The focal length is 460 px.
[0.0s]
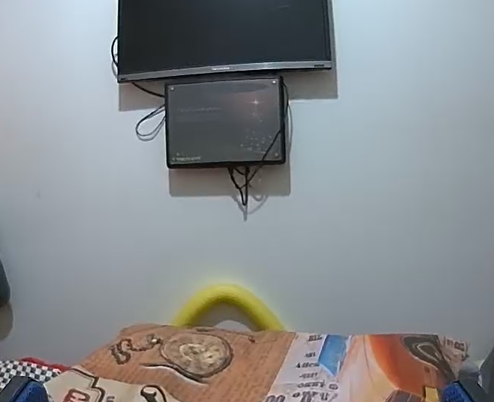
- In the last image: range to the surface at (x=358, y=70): 1.51 metres.
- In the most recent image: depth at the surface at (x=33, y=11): 1.62 metres.
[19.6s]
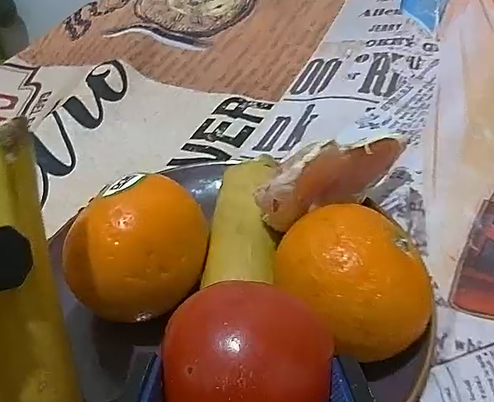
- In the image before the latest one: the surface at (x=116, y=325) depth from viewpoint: 1.64 metres.
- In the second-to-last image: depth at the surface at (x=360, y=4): 1.50 metres.
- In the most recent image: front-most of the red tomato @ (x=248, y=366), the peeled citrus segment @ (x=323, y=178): The red tomato.
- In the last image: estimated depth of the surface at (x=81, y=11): 0.50 metres.
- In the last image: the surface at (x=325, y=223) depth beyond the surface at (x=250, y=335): 0.06 metres.
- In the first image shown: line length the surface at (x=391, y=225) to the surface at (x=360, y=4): 0.78 metres.
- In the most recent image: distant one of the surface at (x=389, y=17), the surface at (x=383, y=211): The surface at (x=389, y=17).
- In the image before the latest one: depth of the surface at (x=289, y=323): 1.58 metres.
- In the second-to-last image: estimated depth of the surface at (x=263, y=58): 1.47 metres.
